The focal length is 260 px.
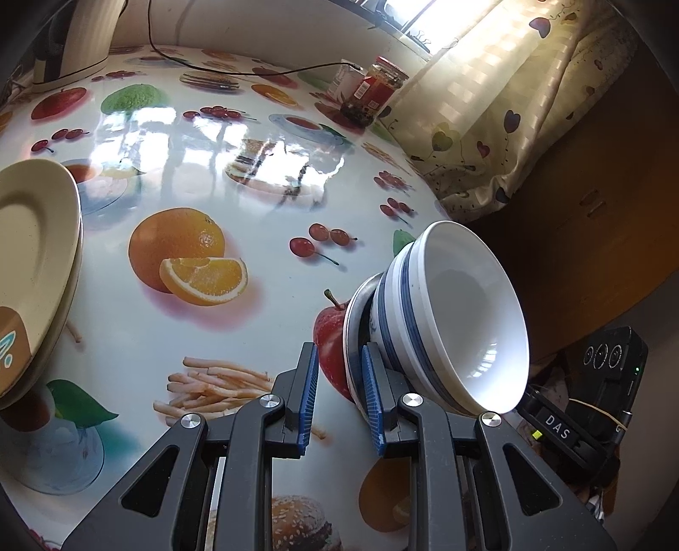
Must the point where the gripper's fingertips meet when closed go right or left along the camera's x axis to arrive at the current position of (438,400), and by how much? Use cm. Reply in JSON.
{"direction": "right", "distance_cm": 4.3}

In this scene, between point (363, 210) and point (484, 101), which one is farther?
point (484, 101)

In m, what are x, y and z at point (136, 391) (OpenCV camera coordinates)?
(-0.098, 0.052, 0.091)

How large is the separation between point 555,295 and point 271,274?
39.82 inches

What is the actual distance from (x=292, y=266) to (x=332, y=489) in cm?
14.9

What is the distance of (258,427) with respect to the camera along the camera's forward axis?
0.063m

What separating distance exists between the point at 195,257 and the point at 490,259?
19.2 centimetres

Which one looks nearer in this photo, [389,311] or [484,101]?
[389,311]

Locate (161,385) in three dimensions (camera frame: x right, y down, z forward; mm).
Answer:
(-87, 50, 100)

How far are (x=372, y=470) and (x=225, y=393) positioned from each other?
0.103 meters

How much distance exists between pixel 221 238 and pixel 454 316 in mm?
162

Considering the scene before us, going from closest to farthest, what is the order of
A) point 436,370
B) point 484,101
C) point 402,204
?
point 436,370 → point 402,204 → point 484,101

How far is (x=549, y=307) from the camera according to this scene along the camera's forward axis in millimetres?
736

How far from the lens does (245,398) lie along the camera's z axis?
0.400ft

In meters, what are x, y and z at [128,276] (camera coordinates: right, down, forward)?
(-0.118, -0.005, 0.113)

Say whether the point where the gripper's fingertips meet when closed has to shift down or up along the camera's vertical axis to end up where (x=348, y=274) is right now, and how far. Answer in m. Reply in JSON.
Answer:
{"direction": "up", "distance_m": 0.043}

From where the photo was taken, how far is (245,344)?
137 mm

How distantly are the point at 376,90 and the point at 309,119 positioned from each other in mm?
140

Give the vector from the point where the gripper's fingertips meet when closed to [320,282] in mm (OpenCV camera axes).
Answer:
(-12, -36, 57)

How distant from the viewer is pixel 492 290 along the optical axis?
15.7 centimetres

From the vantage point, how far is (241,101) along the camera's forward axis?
0.257m

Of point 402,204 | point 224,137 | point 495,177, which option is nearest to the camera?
point 224,137

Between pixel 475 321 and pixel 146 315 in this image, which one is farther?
pixel 475 321

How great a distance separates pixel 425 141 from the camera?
520mm

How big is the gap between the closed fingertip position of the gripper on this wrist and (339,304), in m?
0.060

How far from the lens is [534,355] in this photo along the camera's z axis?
790mm

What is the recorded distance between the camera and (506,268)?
0.863 m
